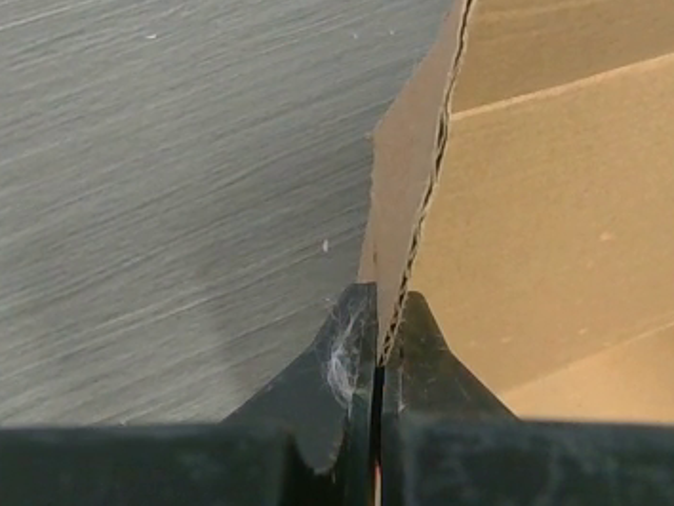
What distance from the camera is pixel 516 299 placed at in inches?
9.37

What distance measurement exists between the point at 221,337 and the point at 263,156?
97 millimetres

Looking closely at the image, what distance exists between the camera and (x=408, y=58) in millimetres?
415

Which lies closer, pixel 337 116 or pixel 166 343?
pixel 166 343

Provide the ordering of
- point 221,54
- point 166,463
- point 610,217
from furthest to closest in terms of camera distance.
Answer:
point 221,54
point 610,217
point 166,463

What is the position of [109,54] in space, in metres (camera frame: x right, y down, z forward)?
(-0.120, -0.105, 0.395)

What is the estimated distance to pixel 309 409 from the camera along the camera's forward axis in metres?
0.087

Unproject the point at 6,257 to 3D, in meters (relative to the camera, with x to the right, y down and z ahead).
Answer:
(-0.161, 0.002, 0.375)

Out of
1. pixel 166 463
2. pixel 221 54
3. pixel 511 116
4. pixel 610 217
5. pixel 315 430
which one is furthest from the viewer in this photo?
pixel 221 54

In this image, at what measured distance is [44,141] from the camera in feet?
1.263

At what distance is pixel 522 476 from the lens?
1.31 inches

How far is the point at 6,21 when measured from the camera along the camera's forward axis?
391mm

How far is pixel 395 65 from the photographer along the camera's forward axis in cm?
41.3

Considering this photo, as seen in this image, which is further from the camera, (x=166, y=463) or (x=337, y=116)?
(x=337, y=116)

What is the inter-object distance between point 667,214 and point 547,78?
10.6 centimetres

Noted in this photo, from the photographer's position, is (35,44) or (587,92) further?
(35,44)

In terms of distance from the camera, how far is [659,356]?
395 mm

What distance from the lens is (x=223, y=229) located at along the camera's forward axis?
389mm

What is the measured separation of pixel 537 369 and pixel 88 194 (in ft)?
0.773

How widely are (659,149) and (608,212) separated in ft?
0.082

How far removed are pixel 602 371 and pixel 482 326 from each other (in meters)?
0.176

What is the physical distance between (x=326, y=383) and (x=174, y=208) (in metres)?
0.305

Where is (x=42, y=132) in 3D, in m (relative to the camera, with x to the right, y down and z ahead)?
(-0.150, -0.062, 0.385)
